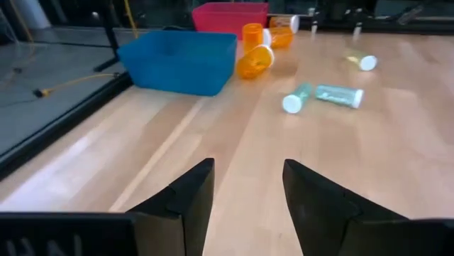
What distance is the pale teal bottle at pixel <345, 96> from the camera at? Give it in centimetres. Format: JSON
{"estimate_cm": 33.2}
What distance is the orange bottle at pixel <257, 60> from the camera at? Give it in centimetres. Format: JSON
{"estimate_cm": 42.2}
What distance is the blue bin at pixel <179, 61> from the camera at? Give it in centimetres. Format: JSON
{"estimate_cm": 35.1}
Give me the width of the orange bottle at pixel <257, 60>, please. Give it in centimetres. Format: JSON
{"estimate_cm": 4.6}
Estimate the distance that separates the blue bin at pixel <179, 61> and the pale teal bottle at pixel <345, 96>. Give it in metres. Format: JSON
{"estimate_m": 0.253}
